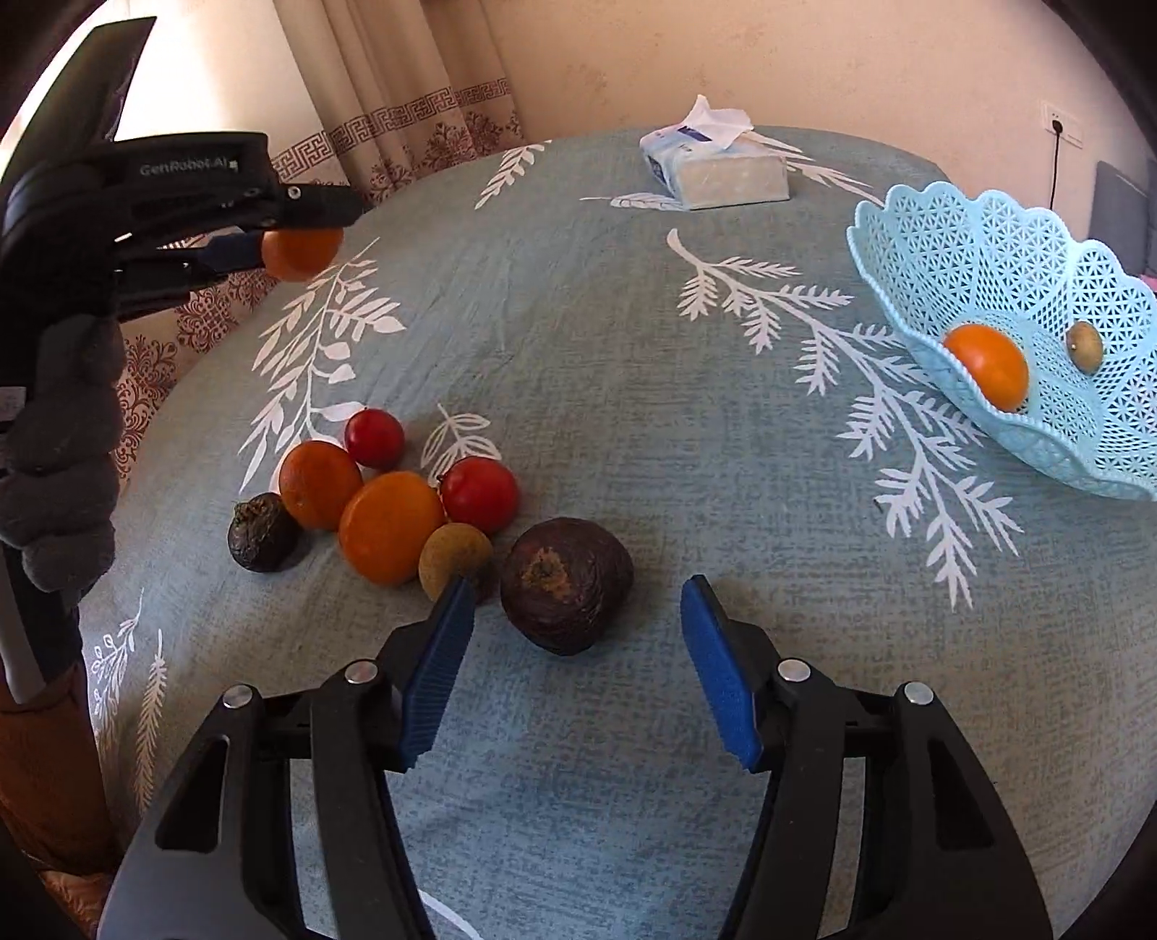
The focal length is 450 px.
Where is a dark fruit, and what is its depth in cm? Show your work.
Position in the image: (568, 573)
Edge pixels: (528, 638), (598, 525)
Apparent span = sqrt((598 - 528)^2 + (638 - 525)^2) = 133 px
Real span: about 3.7 cm
Distance from the camera = focal length * real span / apparent span = 450 * 3.7 / 133 = 12.5 cm
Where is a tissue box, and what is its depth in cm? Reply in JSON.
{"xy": [701, 174], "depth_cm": 26.4}
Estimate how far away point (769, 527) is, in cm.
13.3
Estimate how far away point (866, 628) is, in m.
0.103
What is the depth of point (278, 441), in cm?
23.6
